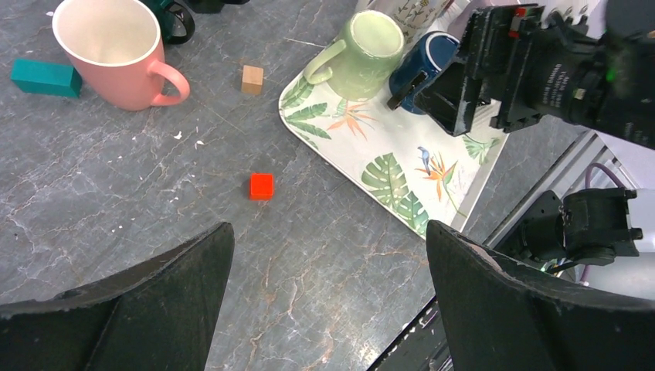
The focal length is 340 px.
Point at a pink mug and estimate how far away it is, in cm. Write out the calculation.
Pixel: (107, 34)
Opposite edges: (80, 72), (160, 32)
Span in pixels = sqrt((160 - 80)^2 + (72 - 32)^2) = 89 px
Real span ≈ 8.0 cm
Distance = focal length * real span / span in pixels = 340 * 8.0 / 89 = 30.6 cm
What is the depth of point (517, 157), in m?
0.561
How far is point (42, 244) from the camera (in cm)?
32.0
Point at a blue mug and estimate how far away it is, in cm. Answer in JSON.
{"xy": [432, 52], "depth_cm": 43.2}
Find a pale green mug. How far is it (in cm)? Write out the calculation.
Pixel: (360, 59)
Opposite edges: (333, 89), (395, 22)
Span in pixels = sqrt((395 - 333)^2 + (89 - 22)^2) = 91 px
Real span ≈ 11.5 cm
Distance = focal length * real span / span in pixels = 340 * 11.5 / 91 = 43.0 cm
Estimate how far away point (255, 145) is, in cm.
41.8
